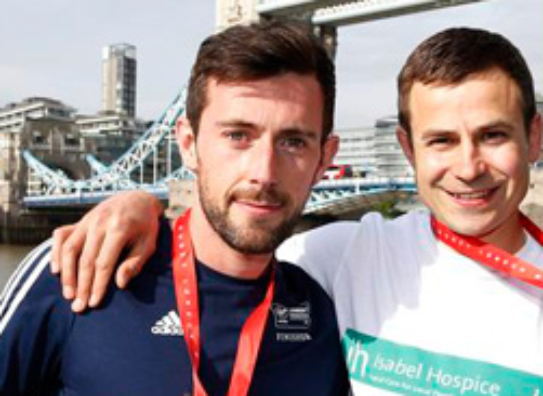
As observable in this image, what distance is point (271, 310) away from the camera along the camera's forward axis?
1.57m

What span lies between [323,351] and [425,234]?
0.29 meters

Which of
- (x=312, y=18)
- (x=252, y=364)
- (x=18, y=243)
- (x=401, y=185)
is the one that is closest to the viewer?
(x=252, y=364)

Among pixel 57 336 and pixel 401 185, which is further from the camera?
pixel 401 185

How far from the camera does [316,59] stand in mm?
1653

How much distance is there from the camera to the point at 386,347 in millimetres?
1598

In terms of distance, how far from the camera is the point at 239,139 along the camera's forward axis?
1627mm

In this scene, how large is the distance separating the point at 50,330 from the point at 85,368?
0.24 ft

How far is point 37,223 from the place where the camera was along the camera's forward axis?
66752mm

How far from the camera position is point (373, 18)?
5062 cm

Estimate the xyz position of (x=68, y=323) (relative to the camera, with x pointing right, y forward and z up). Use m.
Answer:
(-0.28, 1.47, -0.17)

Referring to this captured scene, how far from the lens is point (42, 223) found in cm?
6672

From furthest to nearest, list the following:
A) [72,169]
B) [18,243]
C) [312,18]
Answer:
[72,169] > [18,243] > [312,18]

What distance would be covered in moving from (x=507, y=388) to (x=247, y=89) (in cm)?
61

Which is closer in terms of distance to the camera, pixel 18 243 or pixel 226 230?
pixel 226 230

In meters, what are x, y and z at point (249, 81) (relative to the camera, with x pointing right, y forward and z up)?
(-0.03, 1.63, 0.18)

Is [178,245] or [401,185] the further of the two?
[401,185]

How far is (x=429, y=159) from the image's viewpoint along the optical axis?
67.6 inches

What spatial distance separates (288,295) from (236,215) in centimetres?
17

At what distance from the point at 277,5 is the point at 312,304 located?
2158 inches

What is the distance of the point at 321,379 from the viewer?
1.59m

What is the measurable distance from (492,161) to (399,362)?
0.37 meters

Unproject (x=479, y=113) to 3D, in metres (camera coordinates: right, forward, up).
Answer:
(0.34, 1.69, 0.14)
